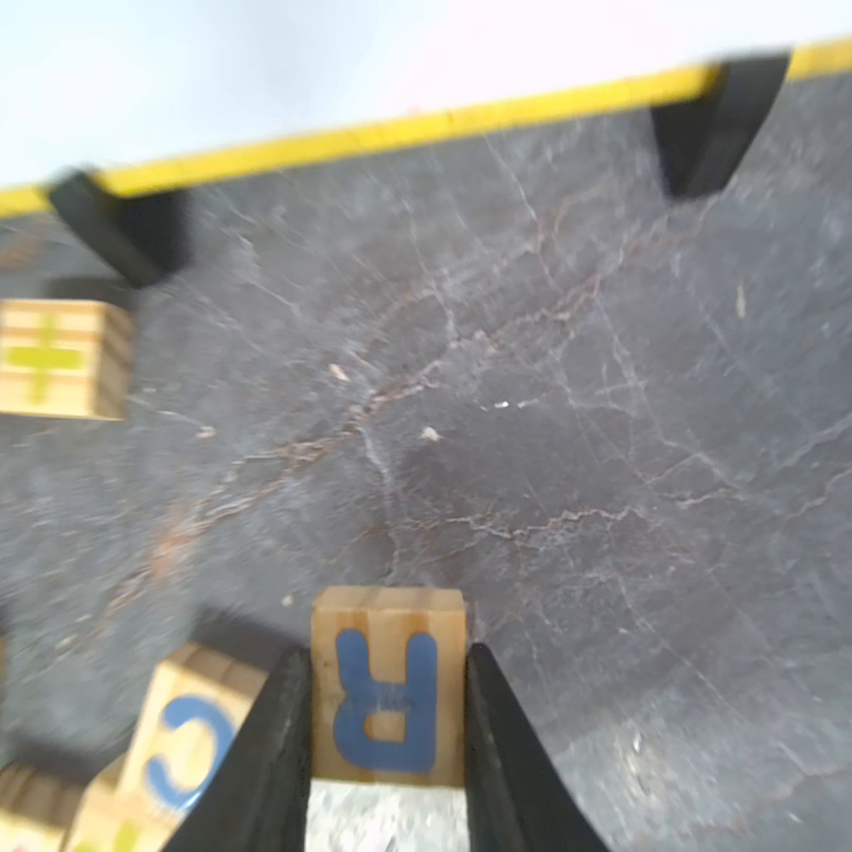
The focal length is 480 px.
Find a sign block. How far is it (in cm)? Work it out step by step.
Position in the image: (57, 344)
Endpoints: (56, 415), (64, 300)
Size in the image = sqrt((64 - 56)**2 + (415 - 300)**2) = 115 px
True size ~ 2.9 cm
Depth = focal length * true size / size in the image = 480 * 2.9 / 115 = 12.1 cm
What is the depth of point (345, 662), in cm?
8.1
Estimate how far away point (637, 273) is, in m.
0.129
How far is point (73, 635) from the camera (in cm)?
13.4
